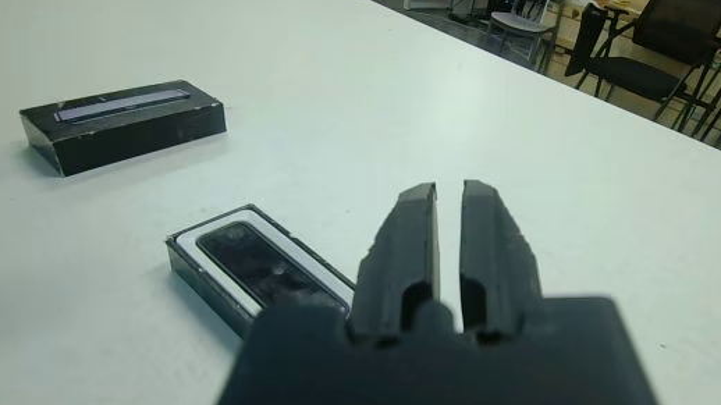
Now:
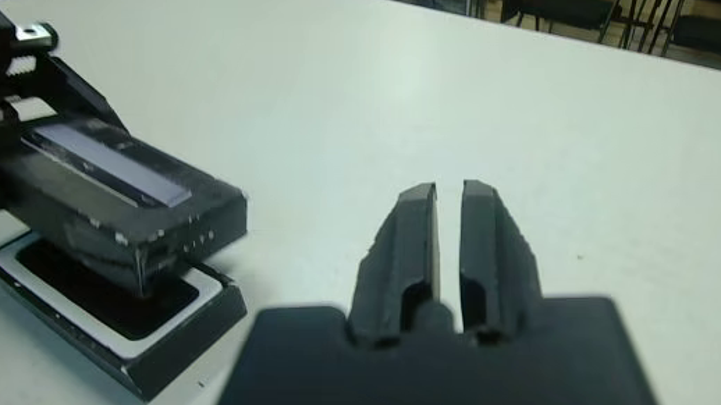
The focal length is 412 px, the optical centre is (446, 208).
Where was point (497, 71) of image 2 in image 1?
[586, 143]
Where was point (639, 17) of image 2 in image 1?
[702, 97]
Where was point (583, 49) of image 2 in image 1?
[666, 135]
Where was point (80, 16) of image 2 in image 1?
[217, 13]
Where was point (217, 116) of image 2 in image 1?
[343, 140]
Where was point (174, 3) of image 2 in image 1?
[298, 18]
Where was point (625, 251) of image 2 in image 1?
[707, 353]
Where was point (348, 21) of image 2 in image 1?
[450, 66]
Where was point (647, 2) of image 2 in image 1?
[714, 84]
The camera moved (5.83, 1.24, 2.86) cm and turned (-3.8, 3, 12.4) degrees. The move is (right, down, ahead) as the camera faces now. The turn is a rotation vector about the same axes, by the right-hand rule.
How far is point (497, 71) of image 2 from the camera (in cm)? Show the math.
Match in image 1: (586, 143)
Lens distortion: small
With the camera's turn undone = (586, 143) rotated by (3.8, -3, -12.4) degrees = (544, 90)
Parallax in x = 544 - 497 = 47 px
Pixels from centre = 544 - 446 = 98 px
Depth = (focal length * move right - pixels from centre * move ahead) / parallax = (412 * 5.83 - 98 * 2.86) / 47 = (2401.96 - 280.28) / 47 = 2121.68 / 47 = 45.1 cm
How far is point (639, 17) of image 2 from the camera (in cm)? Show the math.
Match in image 1: (702, 97)
Lens distortion: small
With the camera's turn undone = (702, 97) rotated by (3.8, -3, -12.4) degrees = (647, 21)
Parallax in x = 647 - 639 = 8 px, too small to triangulate
Depth by eye ~ 254.0 cm
